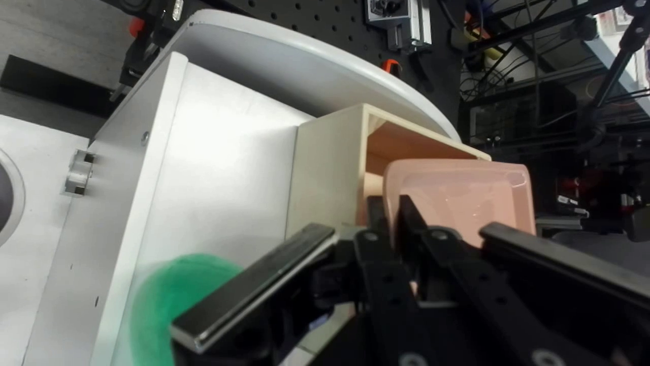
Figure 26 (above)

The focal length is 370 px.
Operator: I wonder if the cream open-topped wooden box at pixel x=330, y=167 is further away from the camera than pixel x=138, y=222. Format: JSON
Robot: {"answer": true}
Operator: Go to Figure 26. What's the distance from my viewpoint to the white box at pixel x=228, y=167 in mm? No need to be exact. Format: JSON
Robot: {"answer_mm": 212}
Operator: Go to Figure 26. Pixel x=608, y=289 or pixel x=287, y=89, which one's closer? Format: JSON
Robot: {"answer": "pixel x=608, y=289"}
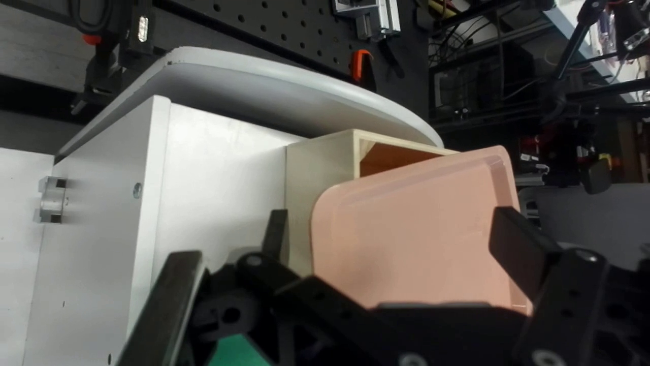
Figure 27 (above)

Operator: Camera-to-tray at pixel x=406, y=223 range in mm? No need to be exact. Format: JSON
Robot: {"answer_mm": 218}
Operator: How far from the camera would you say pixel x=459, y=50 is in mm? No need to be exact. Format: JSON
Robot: {"answer_mm": 1876}
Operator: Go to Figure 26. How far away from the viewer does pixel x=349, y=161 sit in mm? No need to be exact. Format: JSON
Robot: {"answer_mm": 193}
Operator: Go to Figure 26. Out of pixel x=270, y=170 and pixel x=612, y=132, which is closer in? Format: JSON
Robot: {"answer": "pixel x=270, y=170"}
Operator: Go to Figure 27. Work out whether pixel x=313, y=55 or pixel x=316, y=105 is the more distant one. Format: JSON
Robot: {"answer": "pixel x=313, y=55"}
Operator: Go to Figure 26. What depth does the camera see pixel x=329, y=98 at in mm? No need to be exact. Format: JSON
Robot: {"answer_mm": 247}
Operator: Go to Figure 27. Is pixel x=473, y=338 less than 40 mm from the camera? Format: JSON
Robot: {"answer": false}
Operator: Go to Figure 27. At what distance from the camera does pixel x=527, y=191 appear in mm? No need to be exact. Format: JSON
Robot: {"answer_mm": 1497}
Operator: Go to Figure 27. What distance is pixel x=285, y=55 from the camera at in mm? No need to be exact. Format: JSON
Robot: {"answer_mm": 404}
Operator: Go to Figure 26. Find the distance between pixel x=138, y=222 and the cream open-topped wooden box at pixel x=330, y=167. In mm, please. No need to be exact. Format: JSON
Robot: {"answer_mm": 101}
